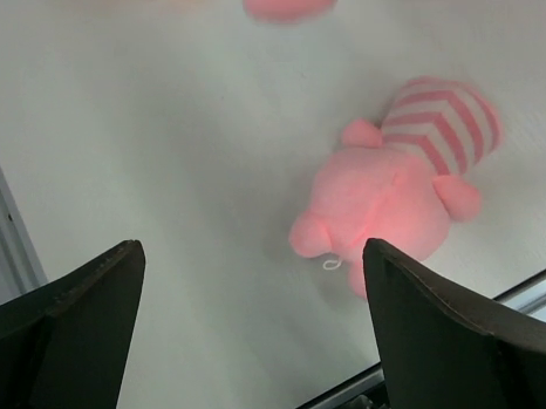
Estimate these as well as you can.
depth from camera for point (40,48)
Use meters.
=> 0.535
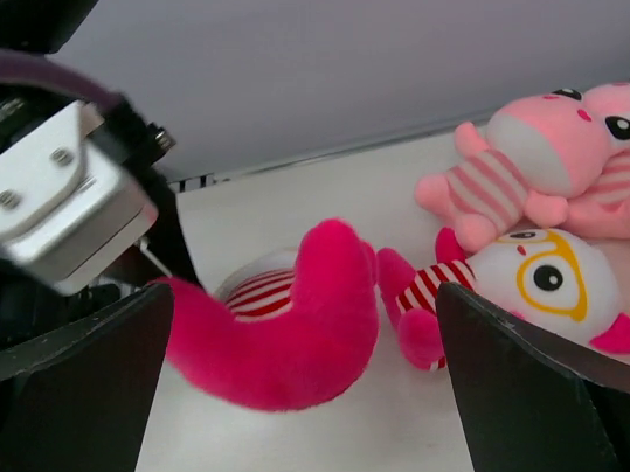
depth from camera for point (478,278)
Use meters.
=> 0.372
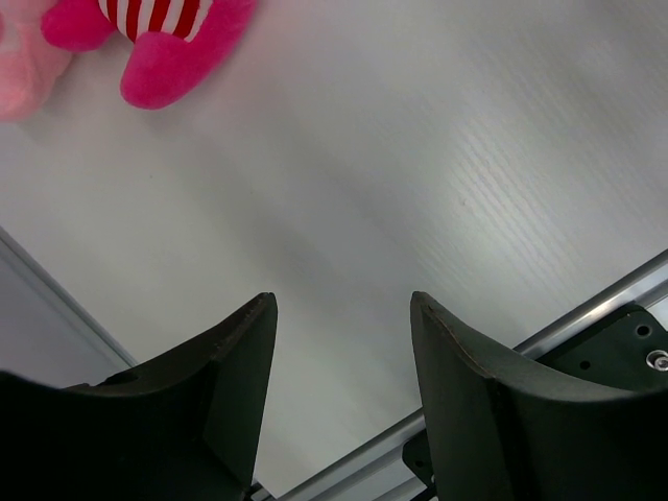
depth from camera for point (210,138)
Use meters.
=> 0.277
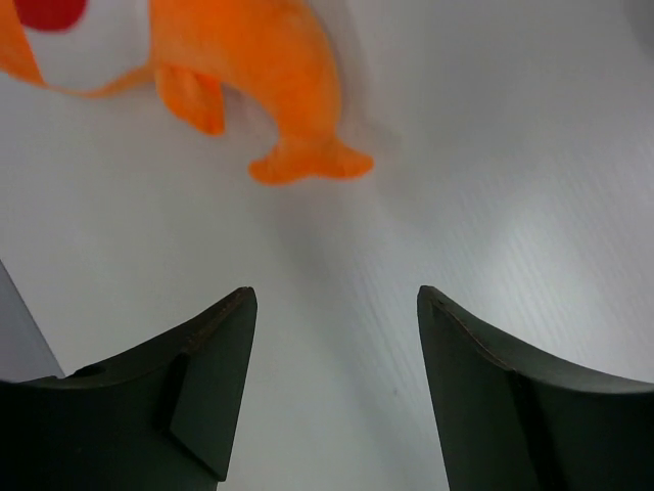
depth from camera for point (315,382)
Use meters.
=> 0.263
